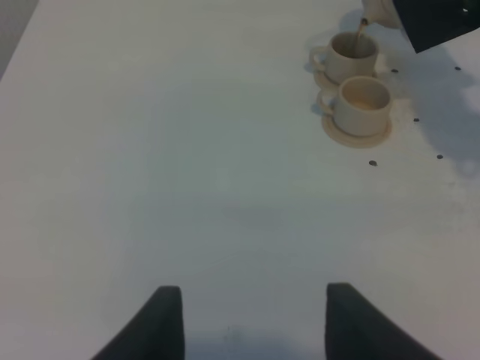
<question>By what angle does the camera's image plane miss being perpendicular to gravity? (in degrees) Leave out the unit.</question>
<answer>36</answer>
